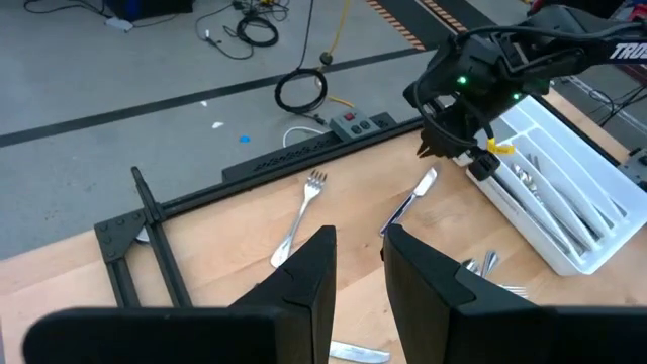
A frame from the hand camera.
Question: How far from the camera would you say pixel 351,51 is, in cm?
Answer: ~236.9 centimeters

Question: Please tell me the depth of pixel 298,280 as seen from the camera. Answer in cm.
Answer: ~6.7 centimeters

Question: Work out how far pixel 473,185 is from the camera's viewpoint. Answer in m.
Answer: ~0.636 meters

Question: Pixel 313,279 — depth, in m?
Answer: ~0.069 meters

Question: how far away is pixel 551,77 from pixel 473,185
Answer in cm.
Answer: ~29.1 centimeters

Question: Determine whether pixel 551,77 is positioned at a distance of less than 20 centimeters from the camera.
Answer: no

